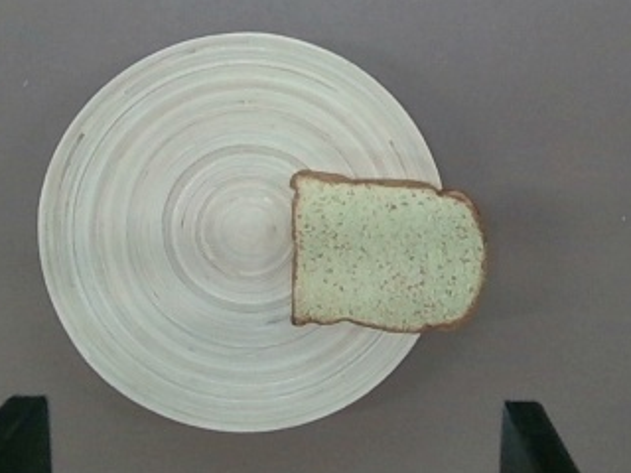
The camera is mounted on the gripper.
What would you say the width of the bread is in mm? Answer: 140
